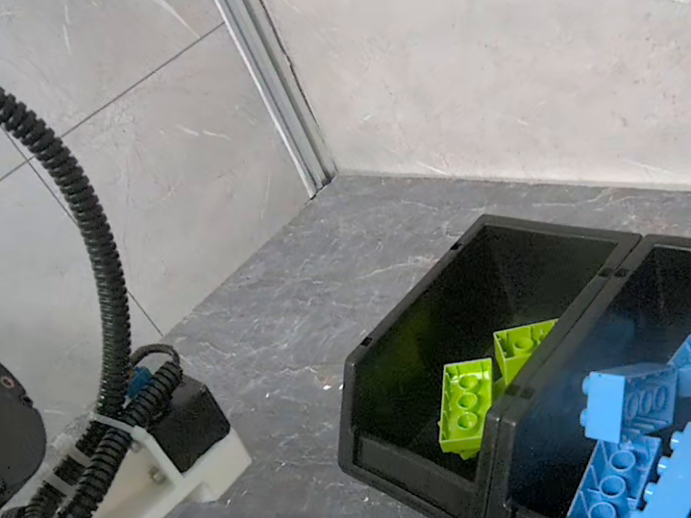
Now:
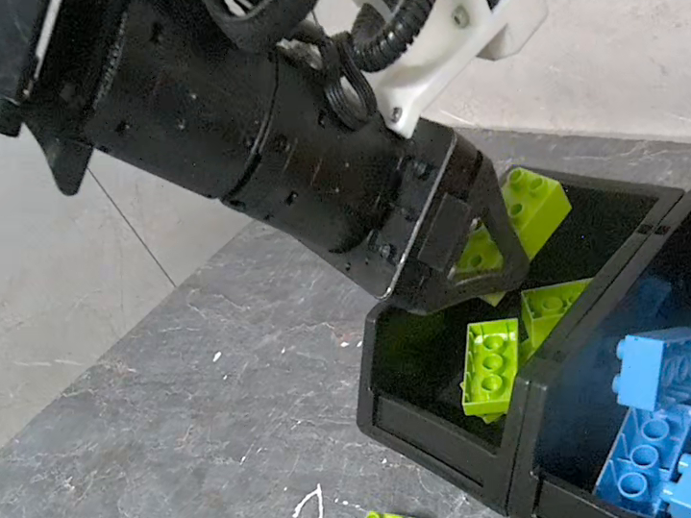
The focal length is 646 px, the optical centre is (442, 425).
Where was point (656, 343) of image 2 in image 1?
[619, 379]
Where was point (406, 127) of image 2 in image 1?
moved
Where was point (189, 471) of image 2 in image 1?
[176, 515]
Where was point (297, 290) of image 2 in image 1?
[280, 336]
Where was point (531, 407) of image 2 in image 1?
[503, 442]
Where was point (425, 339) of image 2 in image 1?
[403, 380]
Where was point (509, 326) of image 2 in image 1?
[484, 366]
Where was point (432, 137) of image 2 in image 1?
moved
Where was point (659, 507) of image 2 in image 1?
out of view
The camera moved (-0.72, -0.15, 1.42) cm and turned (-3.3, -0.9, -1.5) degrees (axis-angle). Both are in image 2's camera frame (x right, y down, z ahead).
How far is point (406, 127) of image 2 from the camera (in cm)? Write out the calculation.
In image 1: it moved, so can't triangulate
Estimated depth ≈ 25.6 cm
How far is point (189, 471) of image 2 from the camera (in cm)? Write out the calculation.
In image 1: (176, 515)
Lens distortion: small
Corrected for the turn = (176, 515) rotated by (3.3, 0.9, 1.5) degrees = (188, 470)
Shift in x = 188 − 189 = -1 px, too small to triangulate
Estimated depth ≈ 47.3 cm
